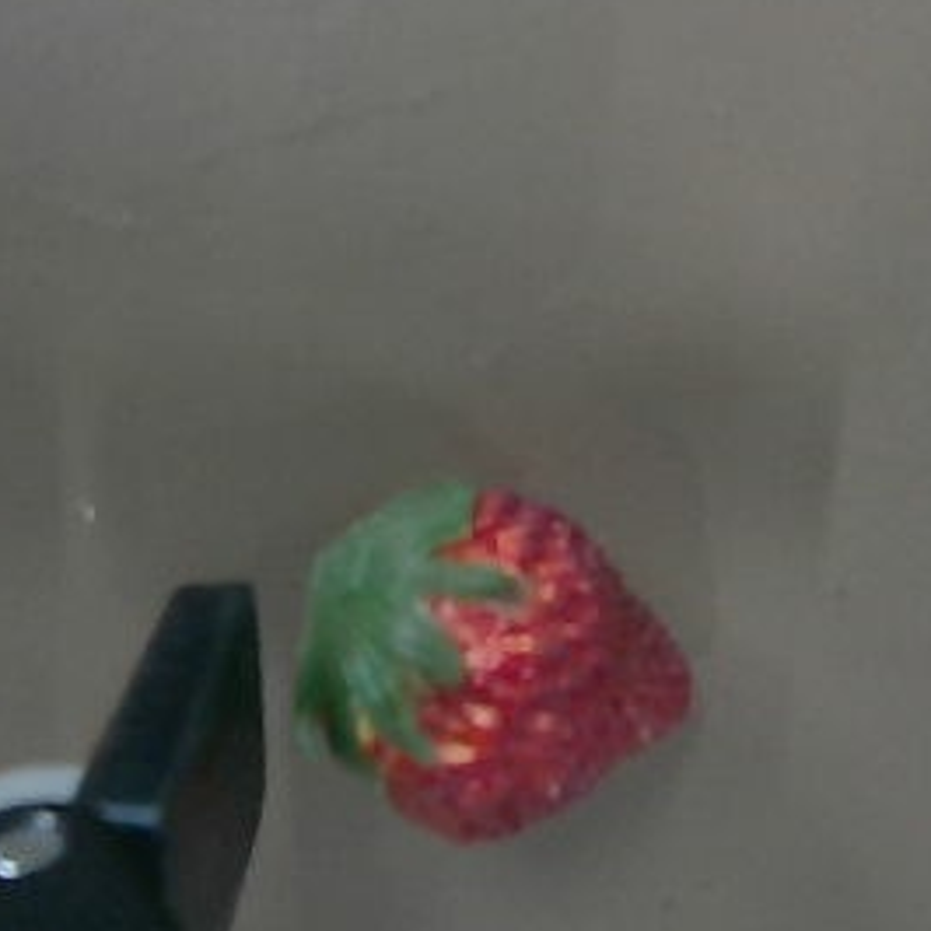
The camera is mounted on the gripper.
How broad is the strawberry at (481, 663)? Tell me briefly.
Somewhere near 30 millimetres.
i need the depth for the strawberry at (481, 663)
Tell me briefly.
Approximately 142 millimetres.
